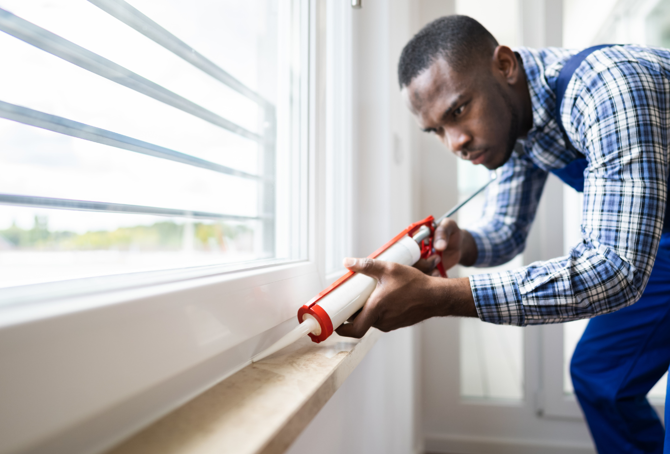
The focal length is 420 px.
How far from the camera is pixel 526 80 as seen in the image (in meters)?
0.94

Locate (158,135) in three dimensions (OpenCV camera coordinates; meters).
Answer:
(-0.21, -0.11, 0.50)

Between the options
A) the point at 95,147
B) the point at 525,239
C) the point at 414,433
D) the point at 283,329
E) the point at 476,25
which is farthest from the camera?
the point at 414,433

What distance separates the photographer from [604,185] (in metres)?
0.63

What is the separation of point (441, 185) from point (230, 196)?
1.08m

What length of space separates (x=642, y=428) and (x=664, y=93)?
812 millimetres

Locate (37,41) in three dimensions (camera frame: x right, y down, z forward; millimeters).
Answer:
(-227, -142, 327)

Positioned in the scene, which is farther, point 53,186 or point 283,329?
point 283,329

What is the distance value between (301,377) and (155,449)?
0.17 meters

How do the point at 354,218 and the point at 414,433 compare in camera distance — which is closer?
the point at 354,218

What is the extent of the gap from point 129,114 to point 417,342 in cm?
138

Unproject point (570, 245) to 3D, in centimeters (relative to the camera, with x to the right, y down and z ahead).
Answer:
(86, 7, 150)

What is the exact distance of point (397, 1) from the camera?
1180 millimetres

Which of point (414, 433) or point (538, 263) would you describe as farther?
point (414, 433)

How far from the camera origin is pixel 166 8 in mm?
492

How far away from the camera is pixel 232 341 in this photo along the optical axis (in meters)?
0.44

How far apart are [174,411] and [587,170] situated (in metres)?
0.69

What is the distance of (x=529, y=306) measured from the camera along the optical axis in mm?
609

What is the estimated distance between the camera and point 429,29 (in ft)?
3.06

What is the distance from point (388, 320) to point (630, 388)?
82 centimetres

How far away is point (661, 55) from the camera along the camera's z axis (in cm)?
71

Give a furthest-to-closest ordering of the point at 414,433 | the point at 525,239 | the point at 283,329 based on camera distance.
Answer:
the point at 414,433
the point at 525,239
the point at 283,329

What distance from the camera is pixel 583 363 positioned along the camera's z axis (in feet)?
3.58
